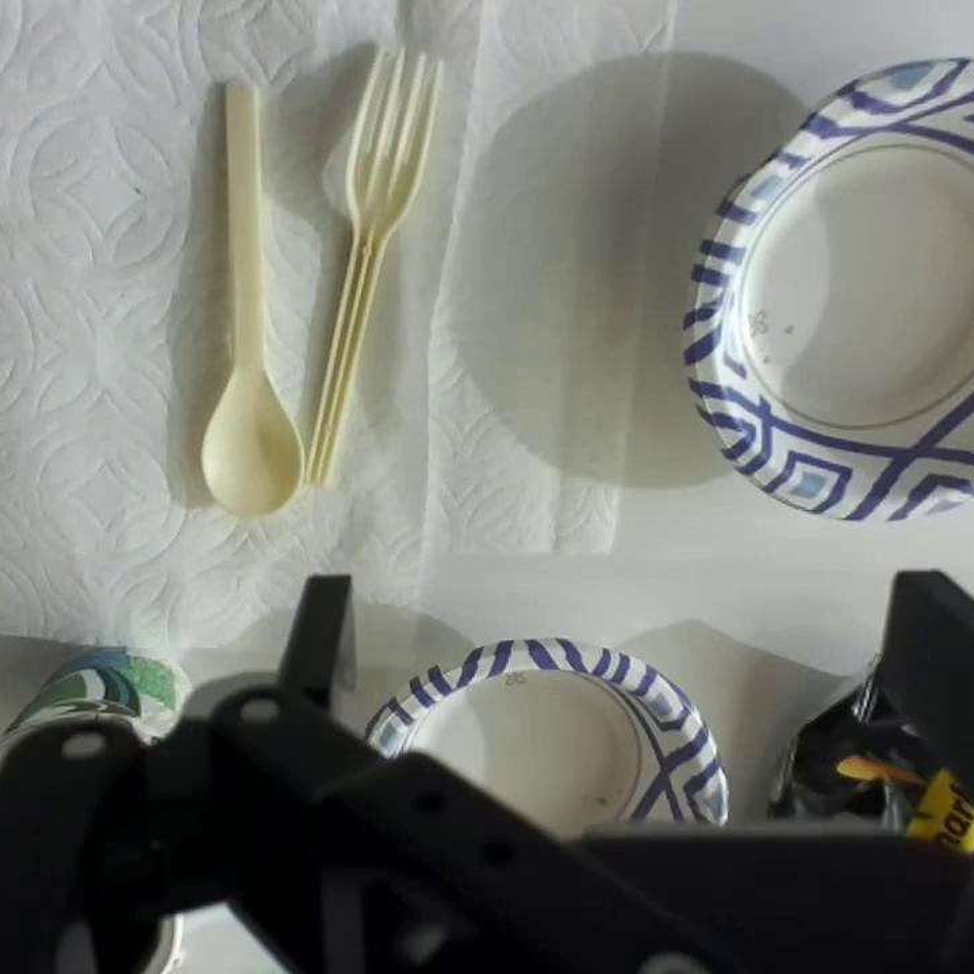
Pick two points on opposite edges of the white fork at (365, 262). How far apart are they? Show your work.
Physical span ≈ 14.7 cm
Edges: (321, 483), (407, 54)
Span in the image = √((407 - 321)² + (483 - 54)²) = 438 px
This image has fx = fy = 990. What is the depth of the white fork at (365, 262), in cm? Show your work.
Distance from the camera = focal length × physical span / span in the image = 990 × 14.7 / 438 = 33.2 cm
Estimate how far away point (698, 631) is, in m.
0.401
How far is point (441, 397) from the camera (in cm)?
35.7
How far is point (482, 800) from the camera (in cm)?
9.3
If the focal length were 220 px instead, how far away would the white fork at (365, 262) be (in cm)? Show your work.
Distance from the camera = focal length × physical span / span in the image = 220 × 14.7 / 438 = 7.4 cm
